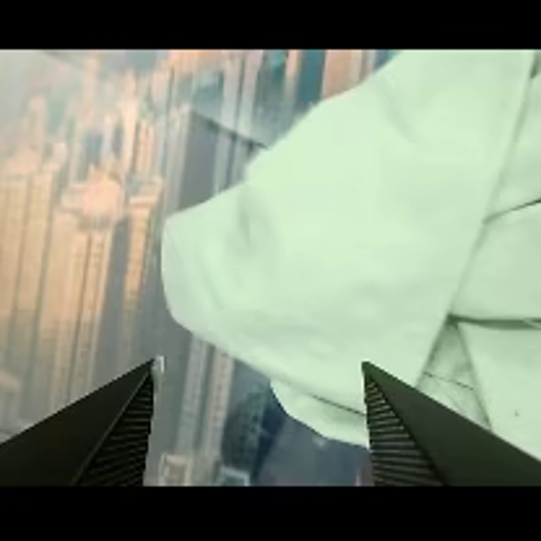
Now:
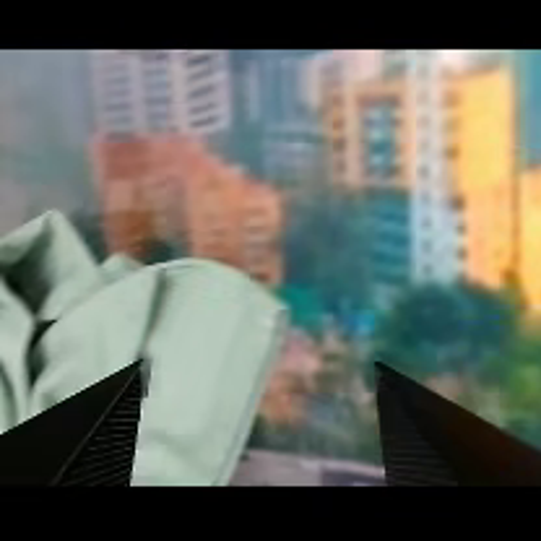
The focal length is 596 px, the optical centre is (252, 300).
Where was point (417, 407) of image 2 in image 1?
on the gripper
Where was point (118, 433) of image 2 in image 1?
on the gripper
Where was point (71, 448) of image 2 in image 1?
on the gripper
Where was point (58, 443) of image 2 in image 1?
on the gripper
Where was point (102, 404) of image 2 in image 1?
on the gripper
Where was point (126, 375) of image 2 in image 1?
on the gripper
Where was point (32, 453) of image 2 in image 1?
on the gripper
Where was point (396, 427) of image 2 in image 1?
on the gripper
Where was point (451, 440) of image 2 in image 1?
on the gripper
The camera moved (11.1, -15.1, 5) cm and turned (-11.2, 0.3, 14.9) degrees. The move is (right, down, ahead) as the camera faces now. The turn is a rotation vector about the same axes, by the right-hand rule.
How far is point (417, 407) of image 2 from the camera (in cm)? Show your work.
In image 1: it moves with the camera, so can't triangulate
Estimated depth ≈ 16.3 cm
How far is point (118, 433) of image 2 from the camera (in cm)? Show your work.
In image 1: it moves with the camera, so can't triangulate
Estimated depth ≈ 17.3 cm
